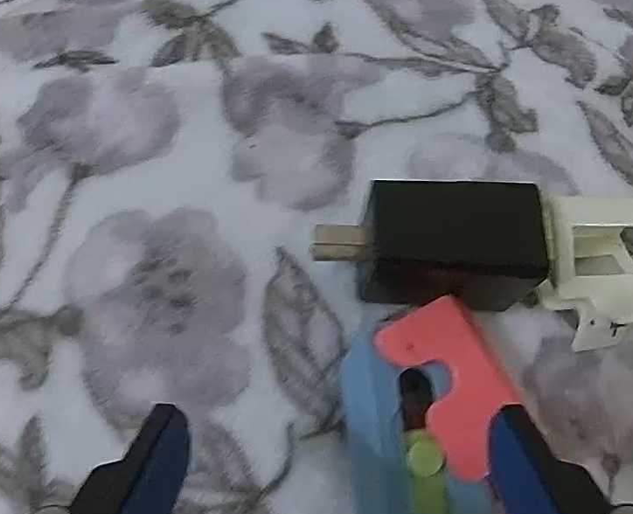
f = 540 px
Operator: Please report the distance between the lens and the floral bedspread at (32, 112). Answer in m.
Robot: 0.191 metres.
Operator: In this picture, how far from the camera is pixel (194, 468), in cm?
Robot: 14.9 centimetres.
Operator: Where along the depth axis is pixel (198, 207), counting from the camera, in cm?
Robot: 18.2 centimetres.
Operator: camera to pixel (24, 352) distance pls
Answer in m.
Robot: 0.156 metres.
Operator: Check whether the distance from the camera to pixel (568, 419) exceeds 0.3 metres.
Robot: No.
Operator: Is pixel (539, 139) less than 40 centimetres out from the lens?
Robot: Yes.
